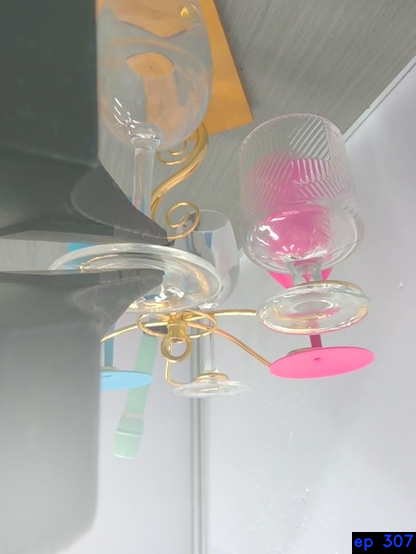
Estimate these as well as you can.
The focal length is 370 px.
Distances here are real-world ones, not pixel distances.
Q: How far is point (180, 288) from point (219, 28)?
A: The straight-line distance between point (180, 288) and point (219, 28) is 32.6 cm.
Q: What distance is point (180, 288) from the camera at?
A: From the viewpoint of this photo, point (180, 288) is 16.5 cm away.
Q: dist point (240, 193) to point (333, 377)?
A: Measured point to point, point (240, 193) and point (333, 377) are 39.7 cm apart.
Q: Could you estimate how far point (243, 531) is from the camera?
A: Point (243, 531) is at a depth of 72.6 cm.
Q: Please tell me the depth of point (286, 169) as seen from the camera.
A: The distance from the camera to point (286, 169) is 20.3 cm.
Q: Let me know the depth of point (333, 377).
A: Point (333, 377) lies at roughly 53.6 cm from the camera.
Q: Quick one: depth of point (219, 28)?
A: The estimated depth of point (219, 28) from the camera is 36.5 cm.
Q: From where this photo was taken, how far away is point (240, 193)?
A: The camera's distance to point (240, 193) comes out to 22.7 cm.
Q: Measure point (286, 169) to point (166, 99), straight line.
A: Between point (286, 169) and point (166, 99), the distance is 7.4 cm.
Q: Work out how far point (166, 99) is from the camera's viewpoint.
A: Seen from the camera, point (166, 99) lies at a depth of 19.1 cm.
